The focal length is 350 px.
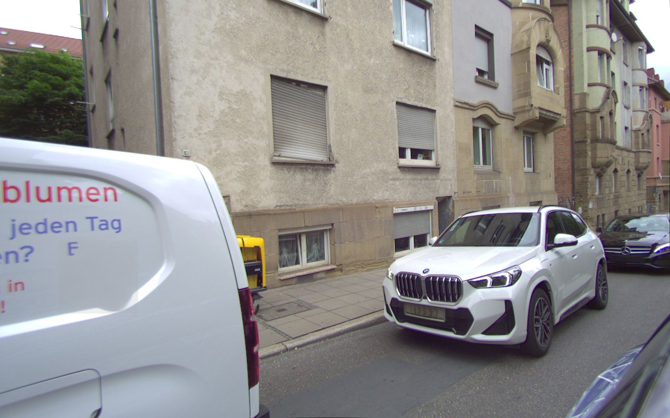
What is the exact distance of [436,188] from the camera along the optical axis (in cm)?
1036

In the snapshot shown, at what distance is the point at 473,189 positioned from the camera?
11.8m

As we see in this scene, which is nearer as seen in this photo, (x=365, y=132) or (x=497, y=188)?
(x=365, y=132)

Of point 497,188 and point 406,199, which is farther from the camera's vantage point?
point 497,188

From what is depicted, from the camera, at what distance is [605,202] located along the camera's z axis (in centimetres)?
2160

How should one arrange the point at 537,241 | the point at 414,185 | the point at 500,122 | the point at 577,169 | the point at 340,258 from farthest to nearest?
the point at 577,169 → the point at 500,122 → the point at 414,185 → the point at 340,258 → the point at 537,241

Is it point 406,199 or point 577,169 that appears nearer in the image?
point 406,199

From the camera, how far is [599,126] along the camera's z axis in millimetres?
19978

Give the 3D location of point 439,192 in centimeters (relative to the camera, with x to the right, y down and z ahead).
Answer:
(332, -36, 1050)

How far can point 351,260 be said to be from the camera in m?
8.06

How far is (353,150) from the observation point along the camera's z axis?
830cm

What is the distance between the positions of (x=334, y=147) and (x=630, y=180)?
30.5 m

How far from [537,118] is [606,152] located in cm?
891

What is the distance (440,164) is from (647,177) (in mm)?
31091

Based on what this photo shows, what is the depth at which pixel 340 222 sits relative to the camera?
7881 millimetres

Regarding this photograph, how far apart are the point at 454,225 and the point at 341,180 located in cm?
329

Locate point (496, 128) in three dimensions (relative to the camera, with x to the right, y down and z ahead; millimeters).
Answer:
(6343, -2838, 13281)

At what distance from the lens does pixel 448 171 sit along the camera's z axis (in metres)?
10.8

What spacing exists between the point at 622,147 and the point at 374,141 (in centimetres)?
2531

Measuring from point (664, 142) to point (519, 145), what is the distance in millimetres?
34764

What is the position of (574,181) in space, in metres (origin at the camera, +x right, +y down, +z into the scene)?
(14.43, -1.35, 20.49)

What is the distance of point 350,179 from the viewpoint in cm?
826

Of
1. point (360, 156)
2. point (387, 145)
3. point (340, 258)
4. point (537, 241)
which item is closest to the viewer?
point (537, 241)
